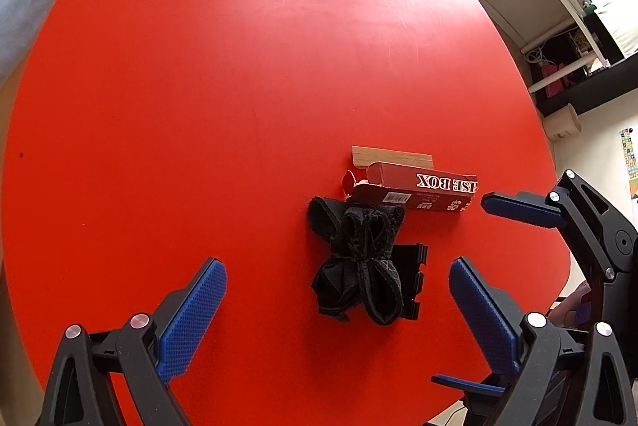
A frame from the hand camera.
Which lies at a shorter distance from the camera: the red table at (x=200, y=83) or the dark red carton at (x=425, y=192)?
red table
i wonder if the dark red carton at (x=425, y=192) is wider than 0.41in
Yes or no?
yes
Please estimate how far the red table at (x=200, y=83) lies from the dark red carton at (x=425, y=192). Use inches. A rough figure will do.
6
